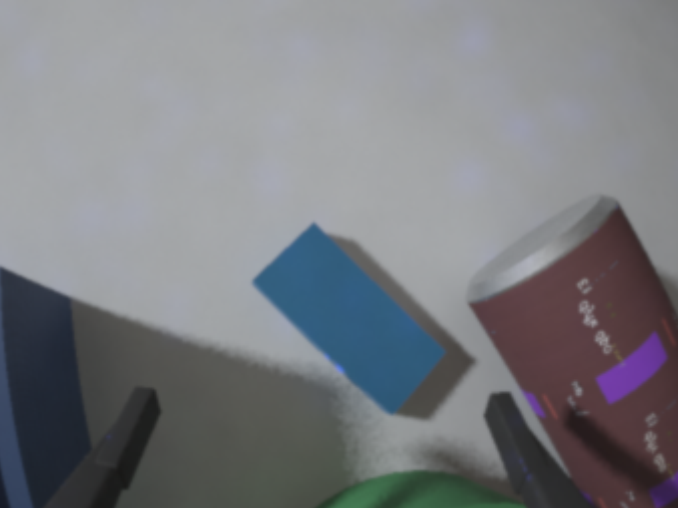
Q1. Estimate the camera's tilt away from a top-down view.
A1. 18 deg

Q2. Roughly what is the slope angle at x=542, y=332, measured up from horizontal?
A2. 62 deg

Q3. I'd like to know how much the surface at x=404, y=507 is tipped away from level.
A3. 90 deg

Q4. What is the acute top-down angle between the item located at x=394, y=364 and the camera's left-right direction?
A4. 43 deg

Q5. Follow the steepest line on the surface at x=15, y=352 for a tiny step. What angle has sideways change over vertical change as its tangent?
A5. 1 deg

